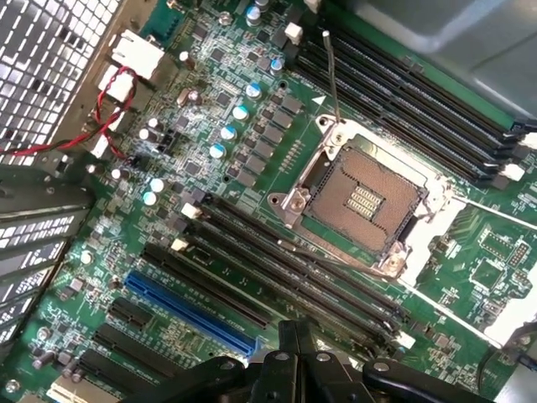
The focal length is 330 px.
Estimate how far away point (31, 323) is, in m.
0.213
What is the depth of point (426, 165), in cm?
20.4
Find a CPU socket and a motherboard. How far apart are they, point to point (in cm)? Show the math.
CPU socket: at (364, 197), depth ≈ 20.5 cm
Motherboard: at (252, 176), depth ≈ 20.0 cm
Difference in the image plane ≈ 7.0 cm
Depth difference = 20.5 - 20.0 = 0.5 cm
Total distance = √(difference in the image plane² + depth difference²) = √(7.0² + 0.5²) = 7.0 cm
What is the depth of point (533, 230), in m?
0.206
